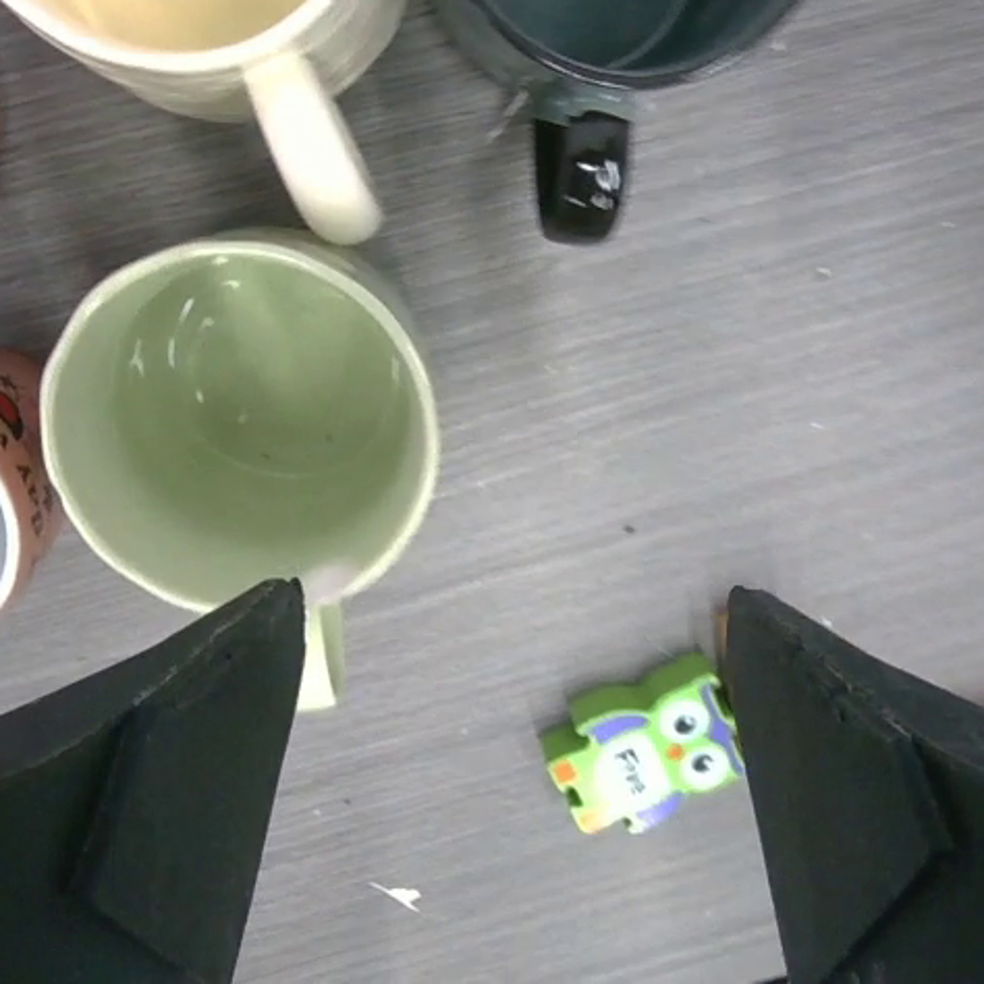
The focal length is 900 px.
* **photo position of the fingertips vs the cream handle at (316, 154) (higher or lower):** Lower.
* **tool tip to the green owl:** 19.8 cm.
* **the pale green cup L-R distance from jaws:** 8.8 cm to the left.
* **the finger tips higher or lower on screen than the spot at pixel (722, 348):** Lower.
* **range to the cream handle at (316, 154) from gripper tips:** 11.1 cm.
